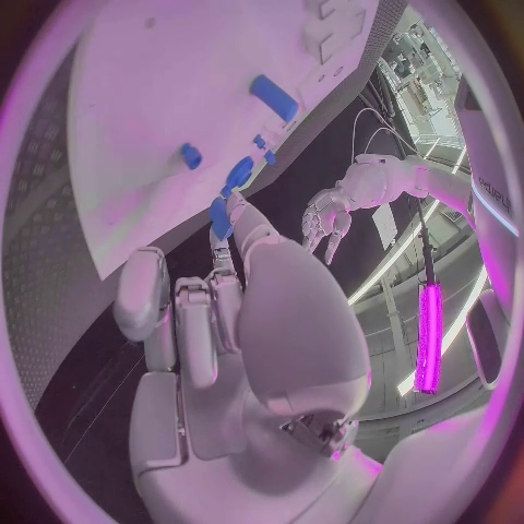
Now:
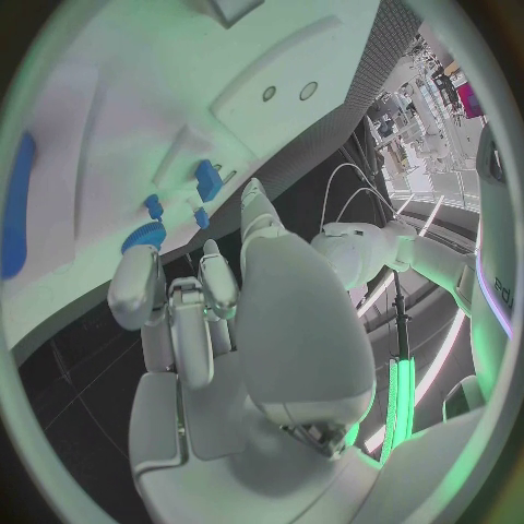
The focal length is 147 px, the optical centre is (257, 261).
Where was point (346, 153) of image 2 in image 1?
[364, 99]
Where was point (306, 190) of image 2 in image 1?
[332, 136]
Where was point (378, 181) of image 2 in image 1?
[397, 122]
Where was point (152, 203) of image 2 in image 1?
[260, 136]
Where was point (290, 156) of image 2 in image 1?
[323, 107]
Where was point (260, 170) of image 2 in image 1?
[304, 120]
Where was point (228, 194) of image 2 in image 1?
[284, 139]
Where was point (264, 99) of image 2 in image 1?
[319, 79]
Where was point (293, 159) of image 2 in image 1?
[324, 110]
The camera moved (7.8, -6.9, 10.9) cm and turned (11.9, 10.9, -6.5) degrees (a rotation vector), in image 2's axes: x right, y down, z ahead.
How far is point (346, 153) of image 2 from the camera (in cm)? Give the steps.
Match in image 1: (364, 99)
Lens distortion: too large to triangulate
Estimated depth ≈ 52.1 cm
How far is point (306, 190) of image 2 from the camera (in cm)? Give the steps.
Match in image 1: (332, 136)
Lens distortion: too large to triangulate
Estimated depth ≈ 63.6 cm
